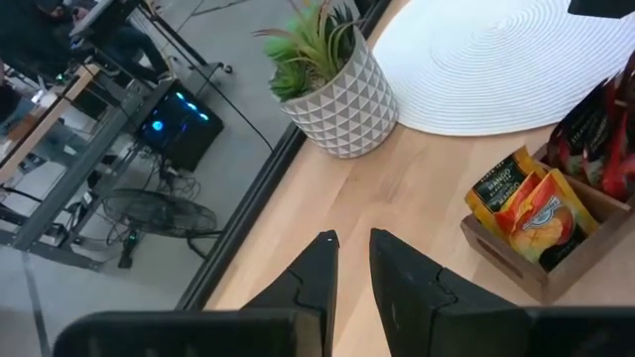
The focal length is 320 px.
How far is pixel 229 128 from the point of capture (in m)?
2.553

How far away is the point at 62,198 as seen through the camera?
2118 millimetres

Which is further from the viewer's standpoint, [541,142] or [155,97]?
[155,97]

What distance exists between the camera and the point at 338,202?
0.419 m

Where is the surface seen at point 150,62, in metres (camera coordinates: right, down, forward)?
(-1.592, -1.114, 2.987)

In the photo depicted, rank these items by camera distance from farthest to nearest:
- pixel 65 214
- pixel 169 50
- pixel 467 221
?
pixel 169 50, pixel 65 214, pixel 467 221

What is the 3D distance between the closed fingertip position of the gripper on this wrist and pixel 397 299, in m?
0.036

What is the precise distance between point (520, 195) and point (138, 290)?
7.623 ft

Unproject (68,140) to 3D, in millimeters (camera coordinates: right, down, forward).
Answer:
(-2027, -335, 2565)

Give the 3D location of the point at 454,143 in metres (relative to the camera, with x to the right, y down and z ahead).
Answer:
(0.158, -0.045, 0.375)

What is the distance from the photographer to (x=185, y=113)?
2381 mm

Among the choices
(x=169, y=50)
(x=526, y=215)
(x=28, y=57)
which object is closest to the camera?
(x=526, y=215)

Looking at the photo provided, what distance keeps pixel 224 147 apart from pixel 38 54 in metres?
1.464

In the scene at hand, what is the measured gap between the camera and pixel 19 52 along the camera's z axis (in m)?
2.221

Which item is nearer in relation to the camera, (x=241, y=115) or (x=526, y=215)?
(x=526, y=215)

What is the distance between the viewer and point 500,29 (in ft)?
1.407

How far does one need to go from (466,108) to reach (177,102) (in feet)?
7.682

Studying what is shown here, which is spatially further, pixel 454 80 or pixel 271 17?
pixel 271 17

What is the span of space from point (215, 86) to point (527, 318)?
132.62 inches

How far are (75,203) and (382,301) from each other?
10.462 ft

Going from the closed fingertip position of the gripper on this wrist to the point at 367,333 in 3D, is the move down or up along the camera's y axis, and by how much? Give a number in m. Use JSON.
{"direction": "down", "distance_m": 0.130}

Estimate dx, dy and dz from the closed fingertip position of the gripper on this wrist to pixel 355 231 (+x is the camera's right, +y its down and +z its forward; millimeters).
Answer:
(32, 40, 274)

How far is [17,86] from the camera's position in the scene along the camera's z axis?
7.480 ft

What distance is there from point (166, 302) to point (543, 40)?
80.67 inches

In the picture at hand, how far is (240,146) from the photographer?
2338mm

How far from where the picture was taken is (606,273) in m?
0.246

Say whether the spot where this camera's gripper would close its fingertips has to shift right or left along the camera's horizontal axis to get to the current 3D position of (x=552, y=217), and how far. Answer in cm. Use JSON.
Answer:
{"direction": "right", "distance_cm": 15.4}
